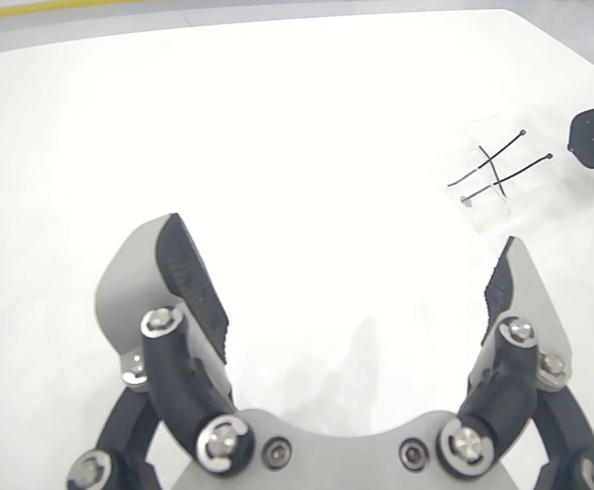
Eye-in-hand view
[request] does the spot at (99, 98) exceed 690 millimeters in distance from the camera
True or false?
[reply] False.
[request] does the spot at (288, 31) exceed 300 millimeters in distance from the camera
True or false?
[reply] True.
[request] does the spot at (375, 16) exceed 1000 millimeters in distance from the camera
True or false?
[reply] False.
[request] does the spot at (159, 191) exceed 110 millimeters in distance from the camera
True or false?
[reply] True.
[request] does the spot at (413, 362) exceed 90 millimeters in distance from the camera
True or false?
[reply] True.
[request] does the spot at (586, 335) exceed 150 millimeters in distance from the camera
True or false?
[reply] True.
